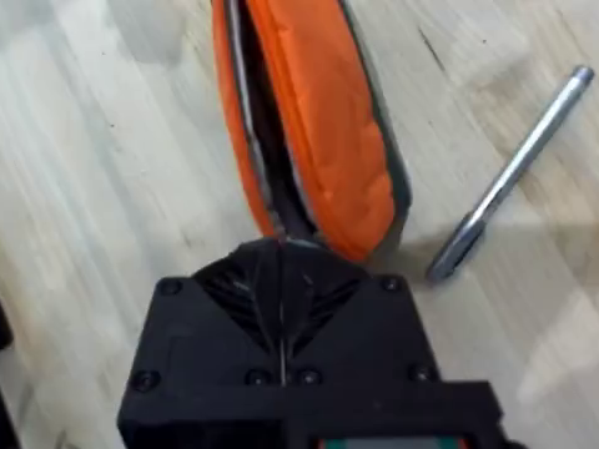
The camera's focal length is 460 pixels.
Q1. Depth to the grey pen located at (511, 175), please.
A1. From the viewpoint of this photo, the grey pen located at (511, 175) is 10.4 inches away.

Q2. Depth to the point at (558, 99), please.
A2. From the viewpoint of this photo, the point at (558, 99) is 10.1 inches away.

Q3. Depth to the point at (109, 391), please.
A3. From the viewpoint of this photo, the point at (109, 391) is 14.3 inches away.

Q4. Depth to the point at (40, 94), please.
A4. From the viewpoint of this photo, the point at (40, 94) is 14.8 inches away.

Q5. Depth to the point at (230, 110), please.
A5. From the viewpoint of this photo, the point at (230, 110) is 8.8 inches away.

Q6. Depth to the point at (0, 28), please.
A6. From the viewpoint of this photo, the point at (0, 28) is 15.3 inches away.

Q7. Length of the straight line joining the grey pen located at (511, 175) and the point at (0, 28)?
A7. A straight line from the grey pen located at (511, 175) to the point at (0, 28) would be 16.9 inches long.

